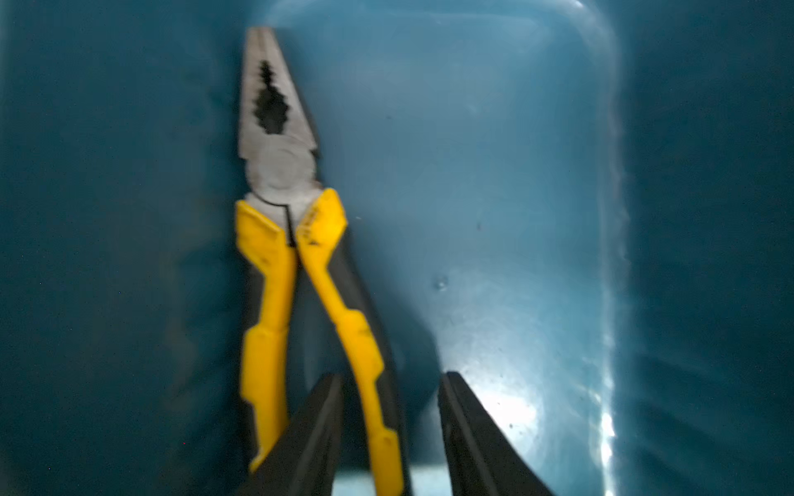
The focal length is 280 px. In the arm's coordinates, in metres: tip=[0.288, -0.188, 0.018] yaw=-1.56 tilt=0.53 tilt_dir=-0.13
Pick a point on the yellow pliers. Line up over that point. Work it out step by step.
Yellow pliers: at (290, 214)
Where the gripper would land: (391, 389)
Gap right in the picture ≈ -0.032 m
Gap up in the picture ≈ 0.055 m
Picture right, in the arm's axes = (cos(yaw), sin(yaw)) = (cos(-1.56), sin(-1.56)) = (0.011, -1.000)
Picture up, in the arm's axes = (-sin(yaw), cos(yaw)) = (1.000, 0.011)
Move = gap right * picture right + gap up * picture up = -0.032 * (0.011, -1.000) + 0.055 * (1.000, 0.011) = (0.055, 0.033) m
Target = tip + move = (0.288, -0.188) + (0.055, 0.033) = (0.343, -0.155) m
Distance to move = sqrt(0.055^2 + 0.033^2) = 0.064 m
Lined up to begin with (within 0.02 m)? 0.064 >= 0.02, so no
